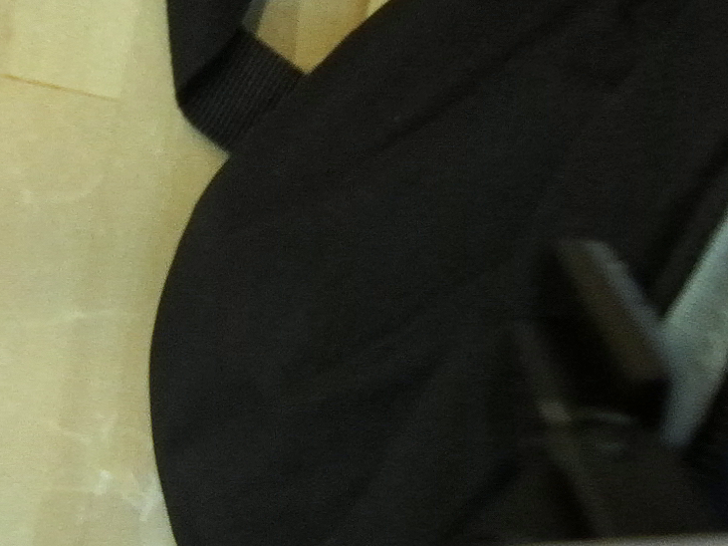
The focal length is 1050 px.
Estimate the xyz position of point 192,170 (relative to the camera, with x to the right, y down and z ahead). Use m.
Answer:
(-0.043, -0.026, 0.259)

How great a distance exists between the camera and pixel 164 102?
25.1cm

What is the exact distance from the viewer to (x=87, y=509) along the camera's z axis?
0.900 feet

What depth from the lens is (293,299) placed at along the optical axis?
0.236m

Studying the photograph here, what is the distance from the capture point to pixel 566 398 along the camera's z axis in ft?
0.435

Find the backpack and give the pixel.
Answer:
(399, 305)

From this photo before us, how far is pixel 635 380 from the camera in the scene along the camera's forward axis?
0.131 meters

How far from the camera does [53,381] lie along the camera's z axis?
260mm

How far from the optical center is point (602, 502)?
108 mm

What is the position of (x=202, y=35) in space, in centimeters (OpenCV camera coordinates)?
(-3.8, -5.6, 24.6)

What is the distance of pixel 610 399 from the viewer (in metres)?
0.134
